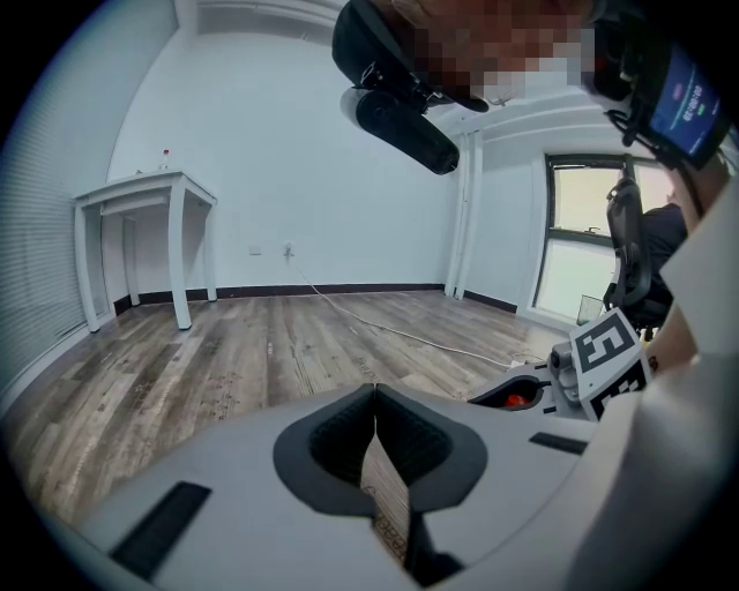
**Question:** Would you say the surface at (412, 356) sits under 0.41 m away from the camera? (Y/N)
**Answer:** N

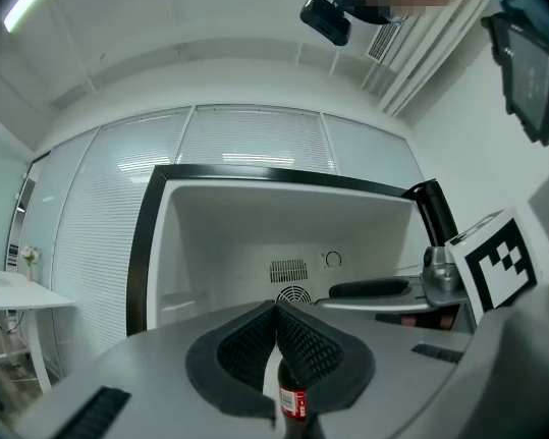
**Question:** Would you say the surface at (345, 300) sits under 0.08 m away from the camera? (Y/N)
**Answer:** N

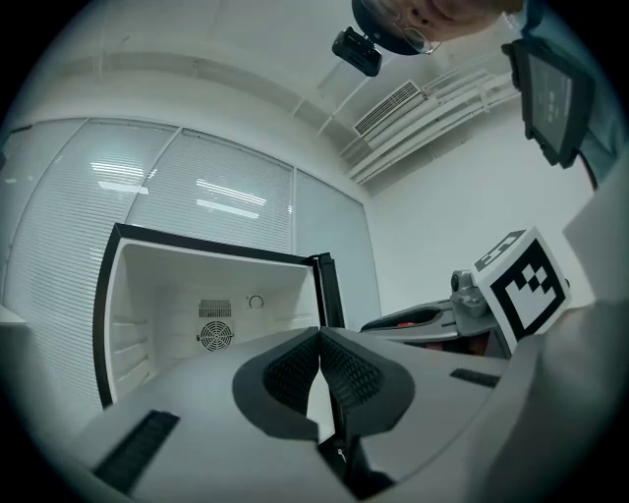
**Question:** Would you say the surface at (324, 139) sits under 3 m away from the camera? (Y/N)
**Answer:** Y

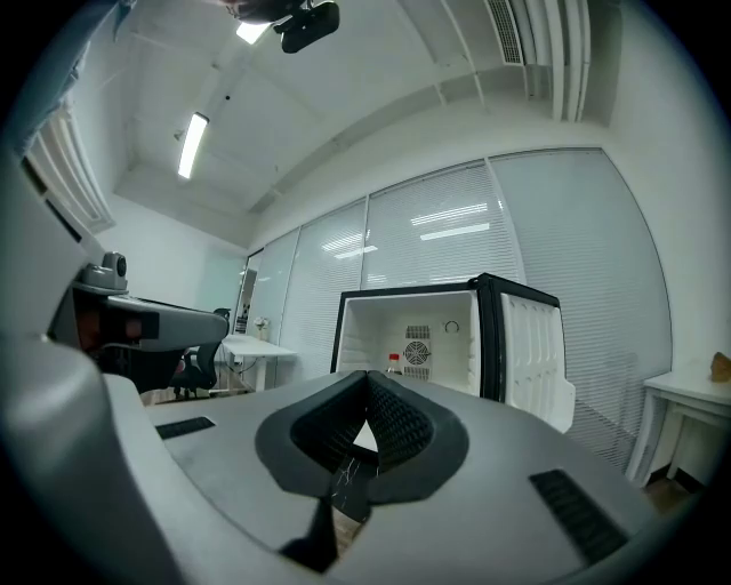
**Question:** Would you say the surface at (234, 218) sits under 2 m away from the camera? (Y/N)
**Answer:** N

